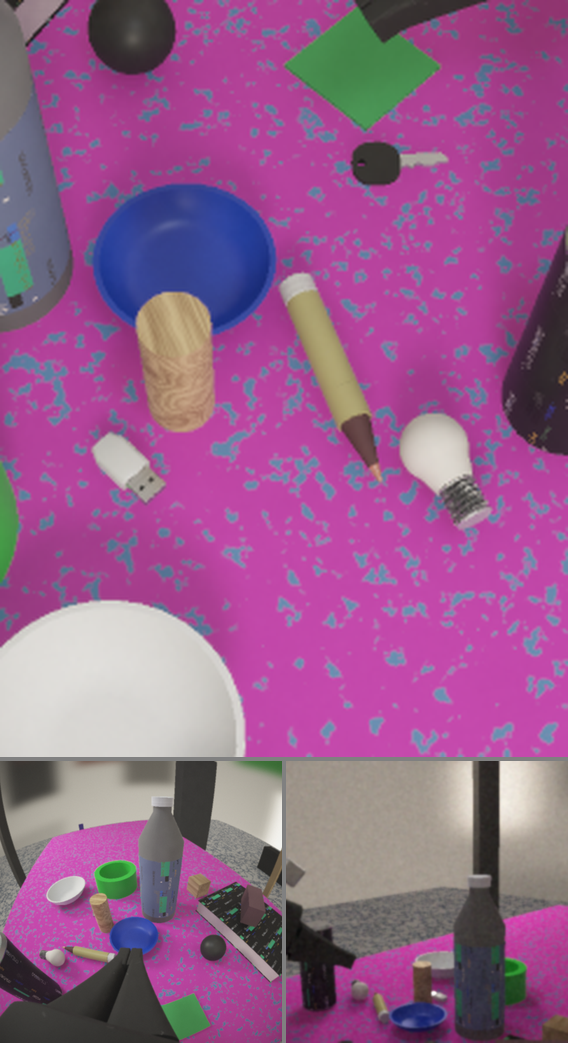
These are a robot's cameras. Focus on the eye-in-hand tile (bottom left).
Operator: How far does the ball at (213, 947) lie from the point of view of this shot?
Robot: It's about 19.7 cm away.
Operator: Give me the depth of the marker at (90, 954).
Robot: I'd estimate 22.7 cm.
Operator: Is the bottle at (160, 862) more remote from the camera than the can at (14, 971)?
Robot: Yes.
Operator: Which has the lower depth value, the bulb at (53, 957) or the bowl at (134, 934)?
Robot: The closer one is the bulb.
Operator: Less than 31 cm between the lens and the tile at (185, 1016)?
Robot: Yes.
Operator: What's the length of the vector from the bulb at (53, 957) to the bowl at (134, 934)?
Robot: Approximately 14.5 cm.
